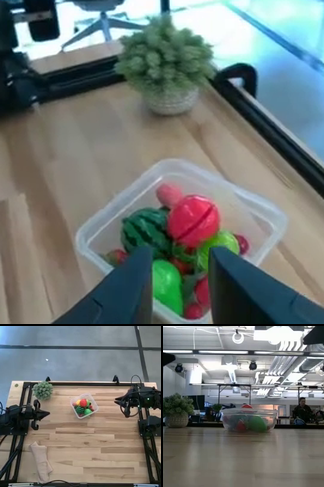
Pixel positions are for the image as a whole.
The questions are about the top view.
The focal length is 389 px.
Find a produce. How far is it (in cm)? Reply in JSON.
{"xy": [183, 232], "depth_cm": 40.2}
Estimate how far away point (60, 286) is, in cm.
44.8
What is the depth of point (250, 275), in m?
0.084
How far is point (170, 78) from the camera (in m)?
0.591
